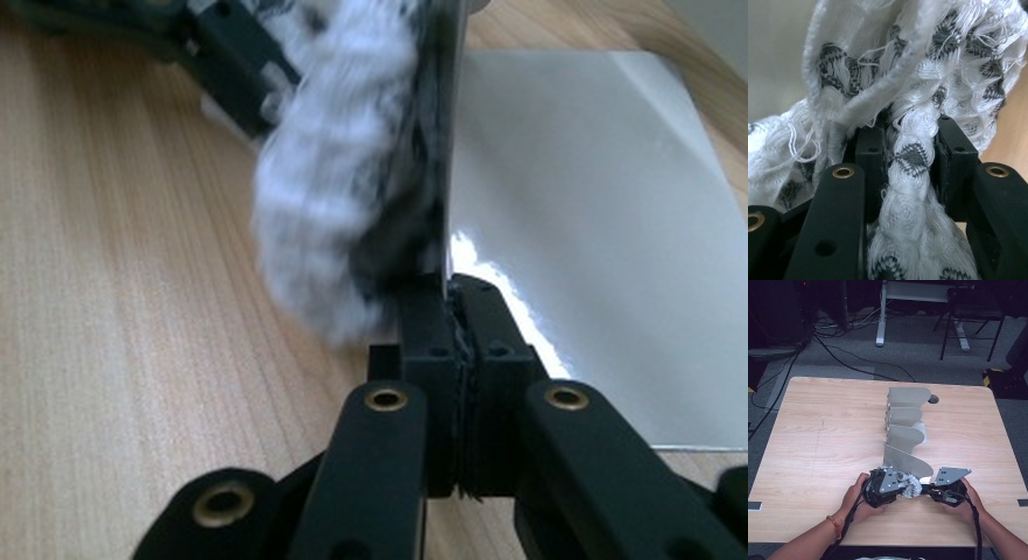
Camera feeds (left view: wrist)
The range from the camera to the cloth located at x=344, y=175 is 0.082 m.
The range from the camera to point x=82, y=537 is 0.097 m.
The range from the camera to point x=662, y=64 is 0.173 m.
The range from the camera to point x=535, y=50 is 0.178 m.
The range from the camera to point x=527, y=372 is 0.070 m.
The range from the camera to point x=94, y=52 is 0.179 m.
